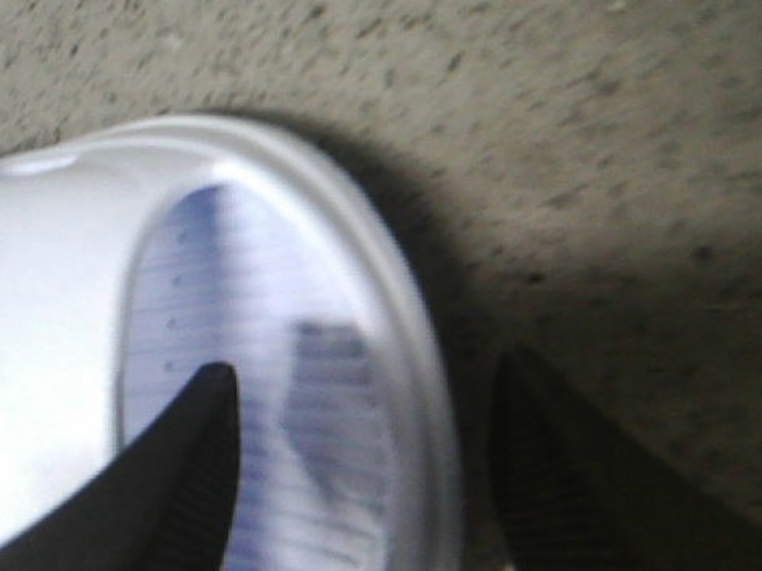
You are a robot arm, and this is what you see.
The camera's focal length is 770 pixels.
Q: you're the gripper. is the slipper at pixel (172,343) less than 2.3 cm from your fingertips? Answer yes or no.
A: No
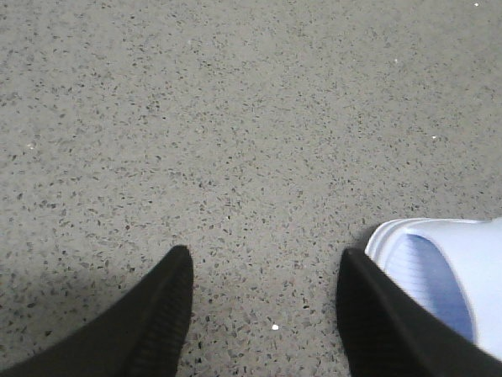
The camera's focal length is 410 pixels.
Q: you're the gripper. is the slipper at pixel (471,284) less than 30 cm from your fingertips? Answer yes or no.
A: Yes
